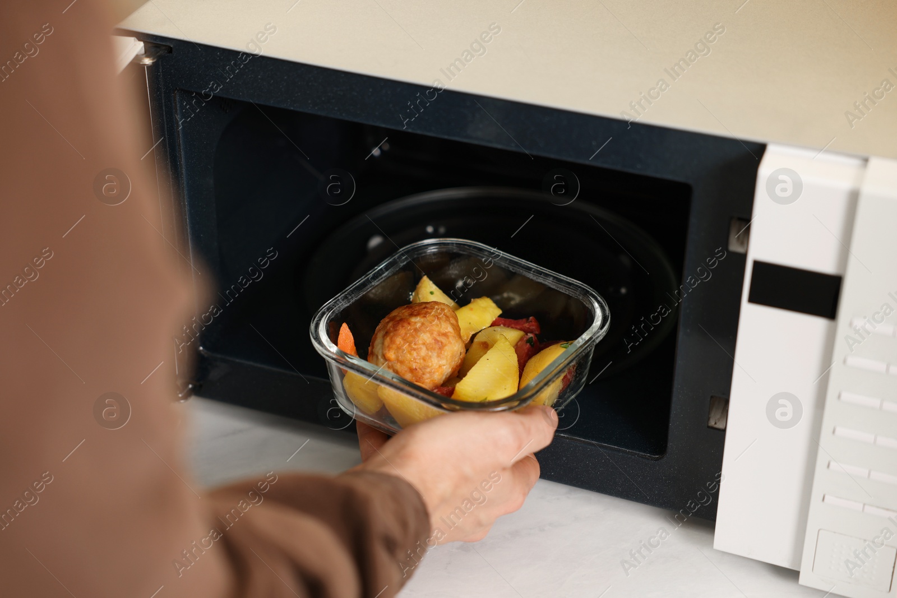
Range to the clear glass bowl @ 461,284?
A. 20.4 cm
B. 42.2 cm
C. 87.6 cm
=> C
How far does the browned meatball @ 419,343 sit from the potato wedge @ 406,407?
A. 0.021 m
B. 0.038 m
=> B
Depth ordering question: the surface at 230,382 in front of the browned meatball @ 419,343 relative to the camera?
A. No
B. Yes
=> A
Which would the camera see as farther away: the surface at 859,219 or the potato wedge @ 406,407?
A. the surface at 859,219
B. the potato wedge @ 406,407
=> B
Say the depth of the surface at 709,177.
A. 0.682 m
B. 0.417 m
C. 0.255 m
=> A
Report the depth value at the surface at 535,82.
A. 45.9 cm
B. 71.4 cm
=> B
